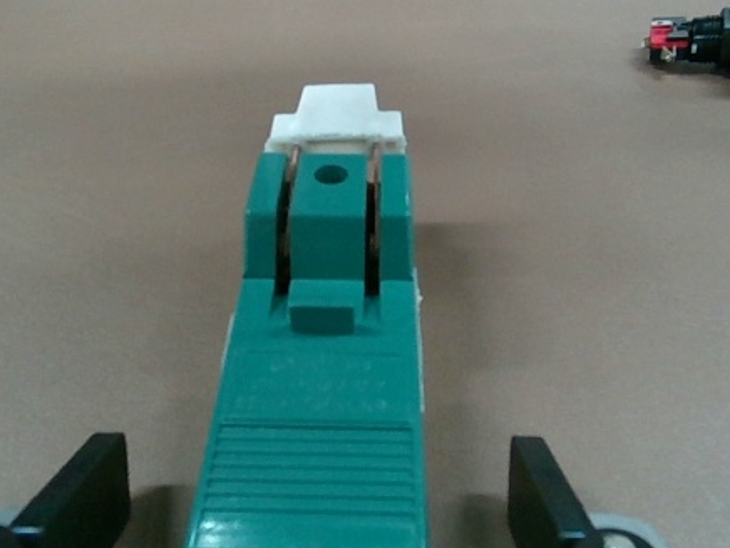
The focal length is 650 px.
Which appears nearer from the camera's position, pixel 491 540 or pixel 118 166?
pixel 491 540

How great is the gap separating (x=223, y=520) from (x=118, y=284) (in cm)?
10.7

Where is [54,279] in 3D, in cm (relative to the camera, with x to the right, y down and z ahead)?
(-9.8, 0.1, 20.4)

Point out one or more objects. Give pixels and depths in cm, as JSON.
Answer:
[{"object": "green load switch", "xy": [320, 408], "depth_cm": 13.5}]

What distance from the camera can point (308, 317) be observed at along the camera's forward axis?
0.483ft

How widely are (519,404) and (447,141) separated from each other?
128 mm

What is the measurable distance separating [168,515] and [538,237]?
143mm

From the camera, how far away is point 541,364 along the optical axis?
0.182 m

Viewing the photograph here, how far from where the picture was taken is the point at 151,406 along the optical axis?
0.170 metres

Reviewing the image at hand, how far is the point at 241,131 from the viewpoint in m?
0.269

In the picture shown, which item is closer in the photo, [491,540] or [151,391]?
[491,540]

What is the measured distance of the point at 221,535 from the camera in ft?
0.384

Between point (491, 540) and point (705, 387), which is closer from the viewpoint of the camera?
point (491, 540)

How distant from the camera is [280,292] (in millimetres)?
162

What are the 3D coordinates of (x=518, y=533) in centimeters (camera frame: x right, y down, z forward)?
(3.4, 5.7, 14.6)

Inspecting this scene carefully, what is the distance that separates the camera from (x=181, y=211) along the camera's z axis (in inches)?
9.04

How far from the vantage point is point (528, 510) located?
13.8cm

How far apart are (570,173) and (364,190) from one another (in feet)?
0.391
